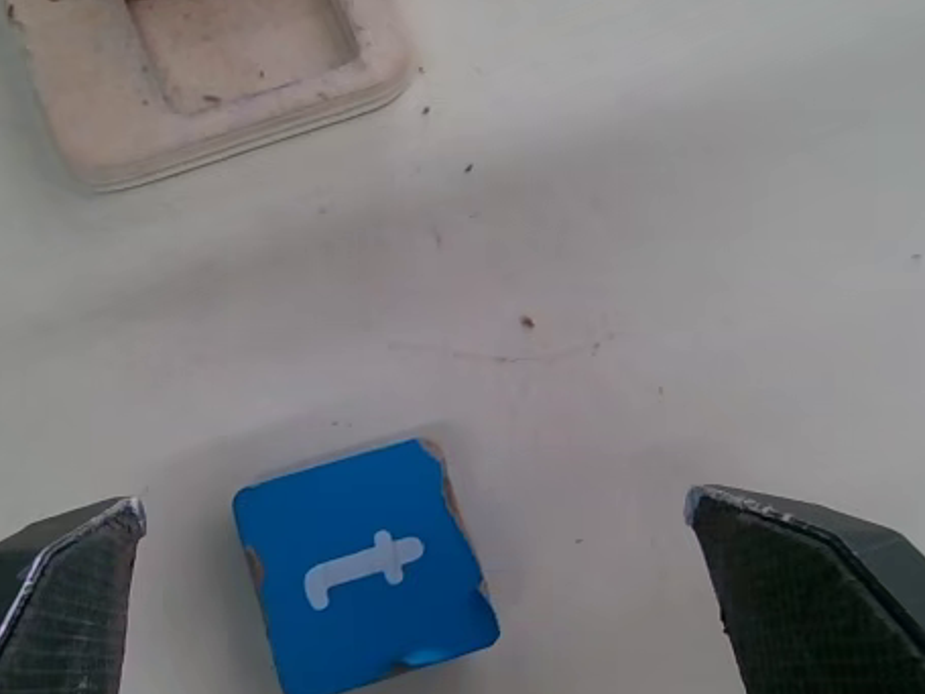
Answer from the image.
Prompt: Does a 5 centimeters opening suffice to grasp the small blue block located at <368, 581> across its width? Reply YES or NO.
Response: YES.

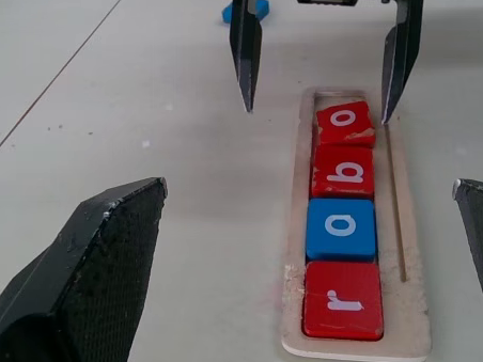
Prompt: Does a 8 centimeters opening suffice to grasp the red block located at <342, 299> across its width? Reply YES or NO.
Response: YES.

